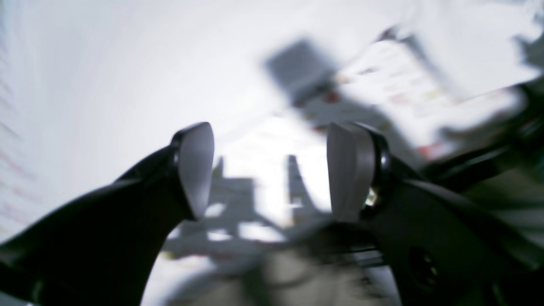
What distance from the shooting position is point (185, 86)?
244 mm

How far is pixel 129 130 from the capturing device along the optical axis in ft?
0.797

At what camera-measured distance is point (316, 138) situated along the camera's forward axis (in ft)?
0.719

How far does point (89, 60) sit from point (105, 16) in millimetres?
57

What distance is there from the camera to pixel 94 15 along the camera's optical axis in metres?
0.266

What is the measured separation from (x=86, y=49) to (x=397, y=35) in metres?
0.337

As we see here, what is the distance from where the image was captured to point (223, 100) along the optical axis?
9.37 inches

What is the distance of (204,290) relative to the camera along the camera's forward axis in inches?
8.36

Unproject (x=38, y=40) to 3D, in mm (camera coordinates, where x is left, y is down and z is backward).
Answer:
(282, -136, -266)

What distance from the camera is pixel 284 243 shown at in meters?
0.209

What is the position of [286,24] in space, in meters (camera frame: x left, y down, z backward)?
(-0.010, -0.136, -0.240)

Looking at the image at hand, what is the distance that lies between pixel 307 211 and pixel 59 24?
0.358 m

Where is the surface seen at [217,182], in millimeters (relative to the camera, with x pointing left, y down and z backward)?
(58, 27, -225)

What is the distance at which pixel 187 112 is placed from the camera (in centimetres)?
24.0

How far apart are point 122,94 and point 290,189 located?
209 mm

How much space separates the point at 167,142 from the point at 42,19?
0.750 ft

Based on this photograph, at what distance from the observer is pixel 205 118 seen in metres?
0.236

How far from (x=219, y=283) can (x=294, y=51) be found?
0.235 meters
